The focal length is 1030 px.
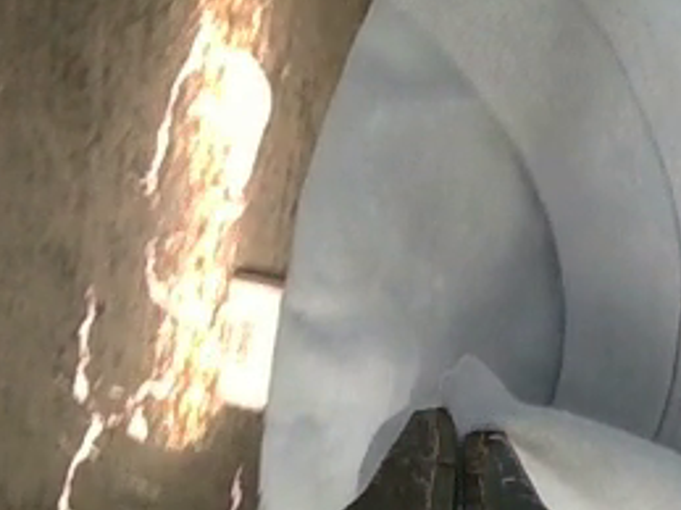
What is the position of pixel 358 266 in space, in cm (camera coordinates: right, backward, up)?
(0.4, -18.9, -0.2)

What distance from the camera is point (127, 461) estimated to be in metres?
0.223

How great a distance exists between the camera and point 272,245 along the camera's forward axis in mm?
201

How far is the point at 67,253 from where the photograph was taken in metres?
0.208

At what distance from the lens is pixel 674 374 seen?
19.2cm

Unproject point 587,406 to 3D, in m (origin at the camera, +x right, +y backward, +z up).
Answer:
(0.048, -0.194, -0.029)

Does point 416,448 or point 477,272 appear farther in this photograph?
point 477,272

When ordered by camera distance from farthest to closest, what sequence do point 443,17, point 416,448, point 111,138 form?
point 111,138 > point 443,17 > point 416,448

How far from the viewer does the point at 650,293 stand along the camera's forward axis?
0.614ft

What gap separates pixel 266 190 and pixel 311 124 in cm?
1.6

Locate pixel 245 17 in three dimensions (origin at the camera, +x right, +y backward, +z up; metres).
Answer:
(-0.016, -0.186, 0.042)

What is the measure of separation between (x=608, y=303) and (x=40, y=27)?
11.4 centimetres

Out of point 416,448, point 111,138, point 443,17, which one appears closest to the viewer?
point 416,448

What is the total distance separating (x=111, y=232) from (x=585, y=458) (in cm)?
10.0

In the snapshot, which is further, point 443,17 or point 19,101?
point 19,101

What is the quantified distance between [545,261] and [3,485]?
0.128m

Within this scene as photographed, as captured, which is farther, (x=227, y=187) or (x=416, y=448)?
(x=227, y=187)

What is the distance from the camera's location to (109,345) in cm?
21.4

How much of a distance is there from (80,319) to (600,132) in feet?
0.357

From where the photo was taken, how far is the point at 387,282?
0.616 feet

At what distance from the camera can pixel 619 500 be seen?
0.164 meters

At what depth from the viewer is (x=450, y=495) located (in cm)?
11.1
